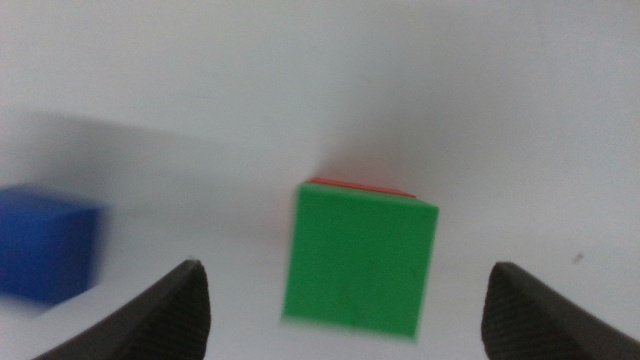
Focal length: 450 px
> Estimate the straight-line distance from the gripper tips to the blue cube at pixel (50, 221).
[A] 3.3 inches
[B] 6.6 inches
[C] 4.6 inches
[B] 6.6 inches
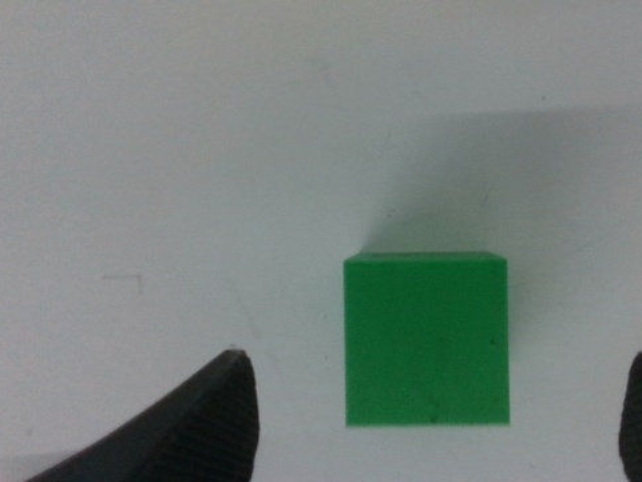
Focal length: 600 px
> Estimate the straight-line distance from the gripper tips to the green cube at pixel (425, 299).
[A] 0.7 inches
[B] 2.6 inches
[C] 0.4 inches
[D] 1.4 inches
[B] 2.6 inches
